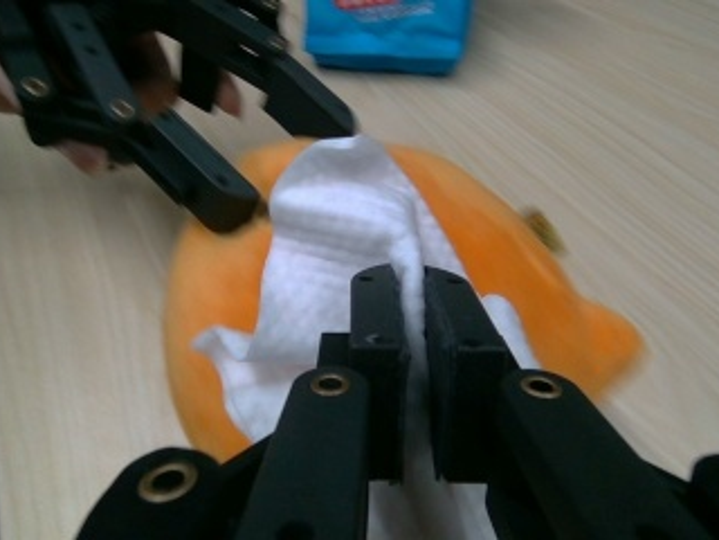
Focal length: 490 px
camera range to the spot at pixel 416,473: 8.4 centimetres
the spot at pixel 625,120 distance to camera: 31.3 centimetres
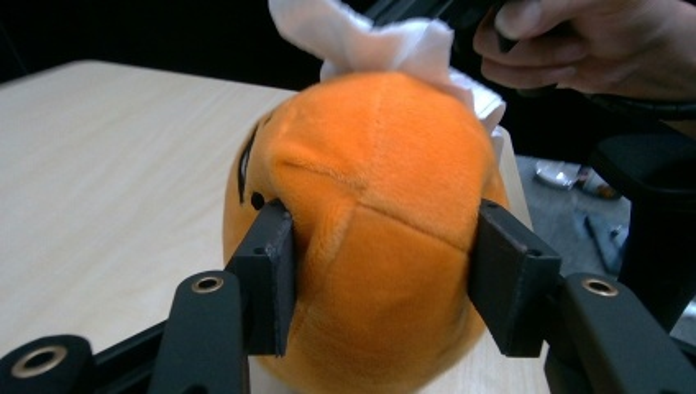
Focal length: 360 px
camera range to the spot at pixel 572,82: 20.7 centimetres
the spot at pixel 494,40 distance to camera: 18.6 centimetres
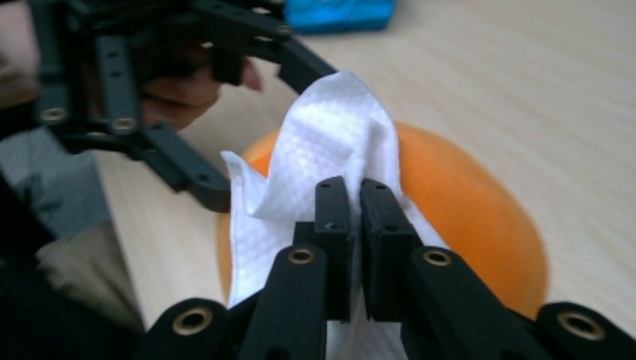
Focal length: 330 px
camera range to the spot at pixel 101,240: 33.7 centimetres
the spot at pixel 44,195 distance to camera: 116.7 centimetres
